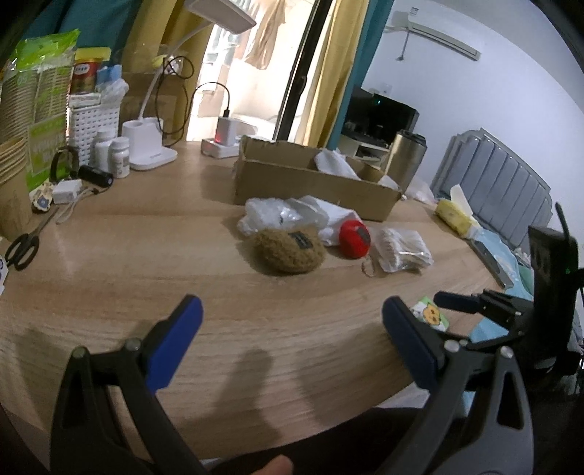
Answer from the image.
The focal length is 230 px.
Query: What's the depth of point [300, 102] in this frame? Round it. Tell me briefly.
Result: 124 cm, roughly.
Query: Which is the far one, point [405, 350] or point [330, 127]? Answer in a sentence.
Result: I think point [330, 127].
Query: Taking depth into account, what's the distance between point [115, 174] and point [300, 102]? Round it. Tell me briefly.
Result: Just about 127 cm.
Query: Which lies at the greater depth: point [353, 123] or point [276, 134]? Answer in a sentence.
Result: I think point [353, 123].
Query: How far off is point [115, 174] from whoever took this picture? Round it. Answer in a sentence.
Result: The camera is 26 cm from point [115, 174].
